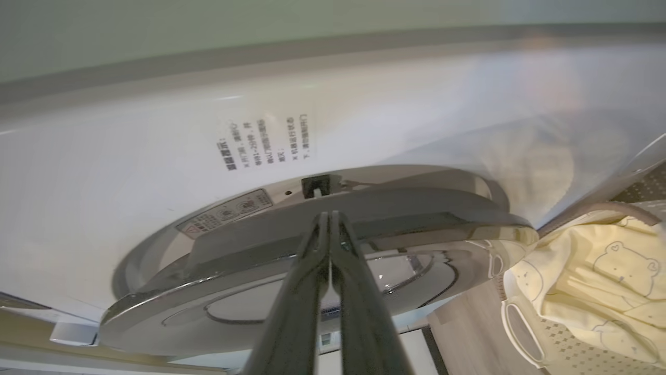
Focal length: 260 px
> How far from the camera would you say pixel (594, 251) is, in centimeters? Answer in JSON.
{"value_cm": 32.3}
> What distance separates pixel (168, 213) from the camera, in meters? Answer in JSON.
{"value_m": 0.144}
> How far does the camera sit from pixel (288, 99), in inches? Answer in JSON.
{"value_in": 4.4}
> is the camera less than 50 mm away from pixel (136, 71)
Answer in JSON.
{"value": false}
